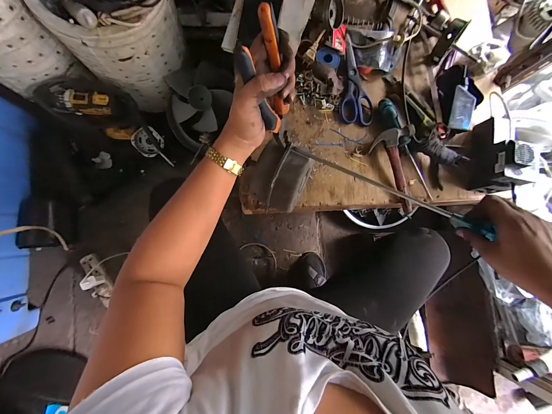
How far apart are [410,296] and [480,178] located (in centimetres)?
31.2

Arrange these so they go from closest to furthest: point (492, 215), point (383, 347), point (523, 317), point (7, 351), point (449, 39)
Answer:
point (383, 347) → point (492, 215) → point (449, 39) → point (523, 317) → point (7, 351)

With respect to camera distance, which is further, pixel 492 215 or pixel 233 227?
pixel 233 227

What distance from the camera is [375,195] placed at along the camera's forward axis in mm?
517

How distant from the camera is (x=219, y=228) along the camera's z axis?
566mm

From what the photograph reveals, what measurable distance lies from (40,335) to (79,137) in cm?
63.5

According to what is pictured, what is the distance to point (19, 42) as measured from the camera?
20.49 inches

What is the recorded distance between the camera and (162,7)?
51.1 cm

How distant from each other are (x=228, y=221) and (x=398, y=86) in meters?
0.63

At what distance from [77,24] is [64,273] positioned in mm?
702

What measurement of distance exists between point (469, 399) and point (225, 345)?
108.6 centimetres

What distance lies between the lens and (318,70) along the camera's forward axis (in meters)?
0.51

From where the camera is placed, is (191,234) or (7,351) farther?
(7,351)

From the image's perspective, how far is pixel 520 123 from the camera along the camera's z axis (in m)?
0.55

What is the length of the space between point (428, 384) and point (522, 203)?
25.65 inches

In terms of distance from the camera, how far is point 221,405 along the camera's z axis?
17.5 cm

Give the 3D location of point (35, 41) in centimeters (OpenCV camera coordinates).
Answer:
(-56.0, -38.6, 54.2)

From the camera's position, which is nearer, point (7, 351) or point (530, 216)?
point (530, 216)

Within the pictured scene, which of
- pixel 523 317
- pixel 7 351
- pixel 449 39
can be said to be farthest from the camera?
pixel 7 351

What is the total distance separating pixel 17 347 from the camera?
2.410 ft

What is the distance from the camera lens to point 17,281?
65.8 centimetres

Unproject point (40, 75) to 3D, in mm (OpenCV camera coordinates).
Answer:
(-613, -343, 608)

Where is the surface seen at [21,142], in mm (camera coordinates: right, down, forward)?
(-791, -200, 723)
